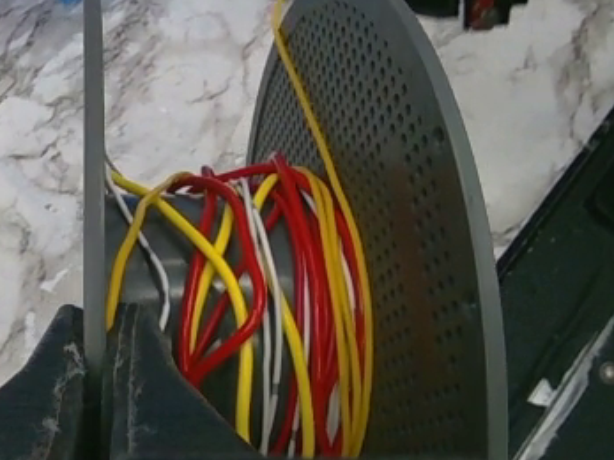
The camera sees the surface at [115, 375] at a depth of 102 mm.
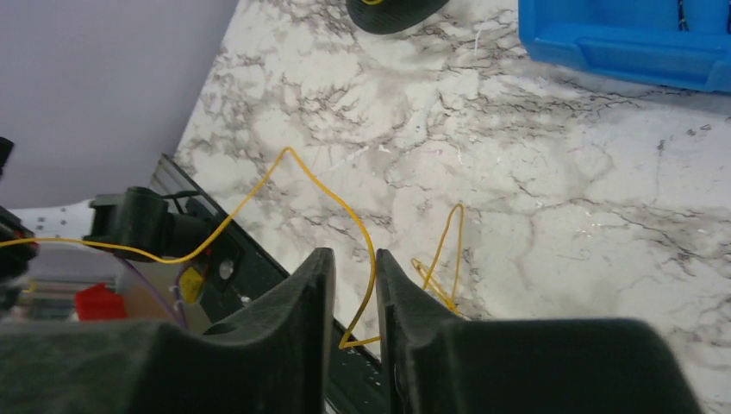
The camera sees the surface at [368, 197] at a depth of 388 mm.
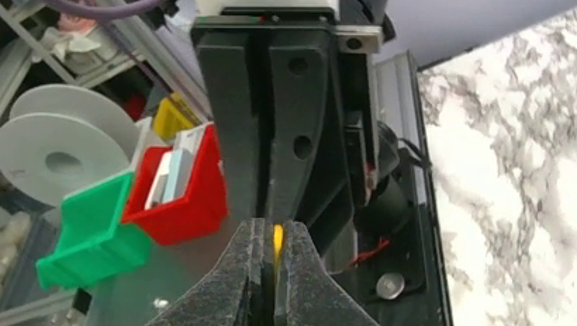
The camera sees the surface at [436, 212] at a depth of 644 mm.
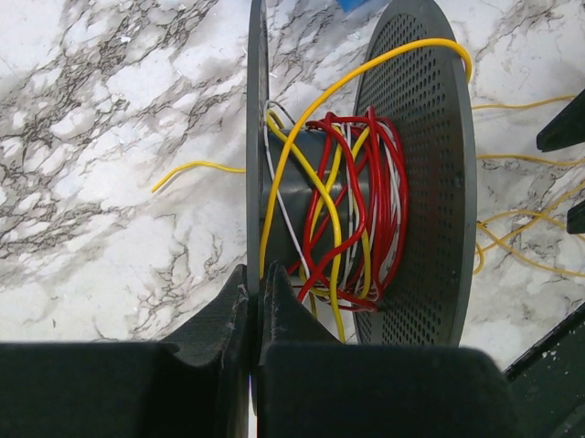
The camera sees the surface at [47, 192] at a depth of 315 mm.
